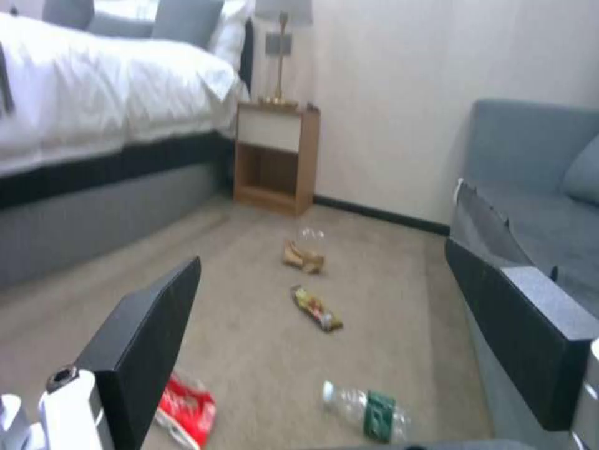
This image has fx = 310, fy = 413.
The distance between the lens and pixel (340, 336) is 87 cm.
Of pixel (130, 96) and pixel (49, 296), the camera is closer to pixel (49, 296).
The photo places pixel (169, 104) at a depth of 124 cm.
Measured from the camera, pixel (97, 269) is 101 cm away.
Of pixel (243, 373) and pixel (462, 235), the one in front from the camera's view is pixel (243, 373).
